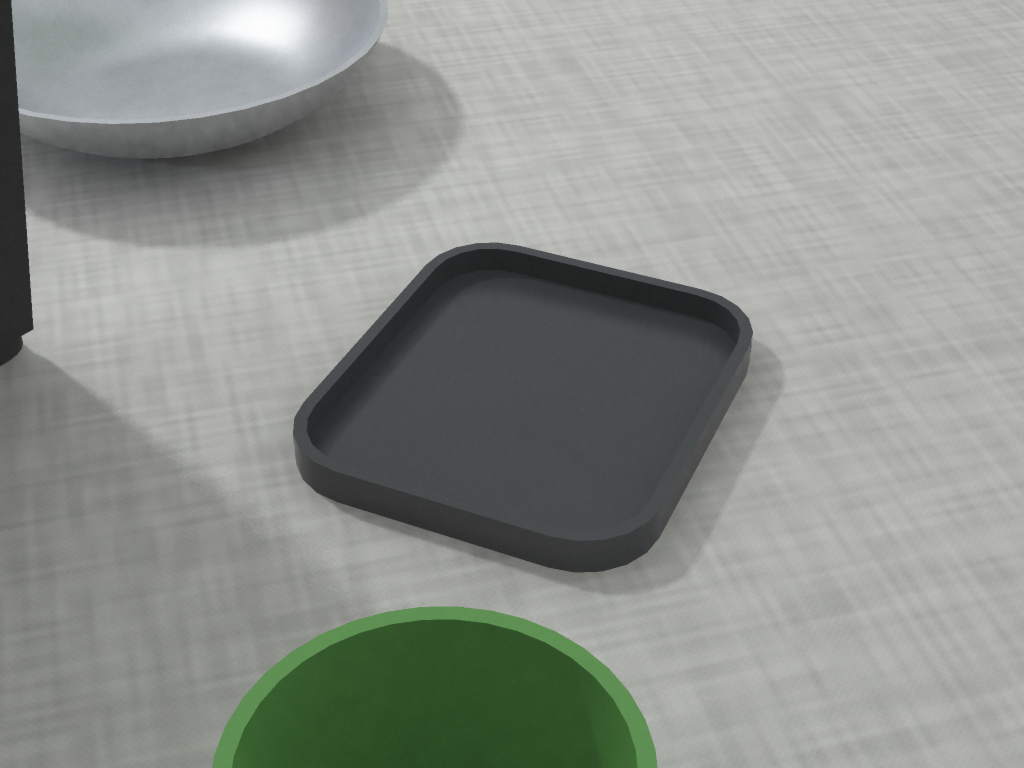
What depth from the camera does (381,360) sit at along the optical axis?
47.4 cm

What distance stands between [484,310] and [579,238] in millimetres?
58

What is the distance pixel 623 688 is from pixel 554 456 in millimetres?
195

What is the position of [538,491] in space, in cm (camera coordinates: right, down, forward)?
(0.7, 3.0, 42.6)

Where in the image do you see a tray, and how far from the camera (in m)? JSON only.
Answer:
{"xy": [528, 405], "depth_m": 0.456}

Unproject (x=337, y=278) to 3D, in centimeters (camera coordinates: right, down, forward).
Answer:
(-5.8, -3.5, 51.5)

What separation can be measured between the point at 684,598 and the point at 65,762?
0.512ft

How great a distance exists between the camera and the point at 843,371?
0.475 meters

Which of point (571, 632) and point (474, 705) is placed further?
point (571, 632)

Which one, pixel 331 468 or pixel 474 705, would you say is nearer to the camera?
pixel 474 705

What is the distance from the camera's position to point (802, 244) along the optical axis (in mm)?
532

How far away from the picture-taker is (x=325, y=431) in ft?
1.465

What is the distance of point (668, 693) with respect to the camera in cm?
37.3

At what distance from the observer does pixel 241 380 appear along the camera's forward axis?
18.53 inches

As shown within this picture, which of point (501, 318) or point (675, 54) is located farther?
point (675, 54)

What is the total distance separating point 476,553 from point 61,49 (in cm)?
33.3

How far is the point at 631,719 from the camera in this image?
240 millimetres

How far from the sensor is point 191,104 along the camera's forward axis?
23.80 inches
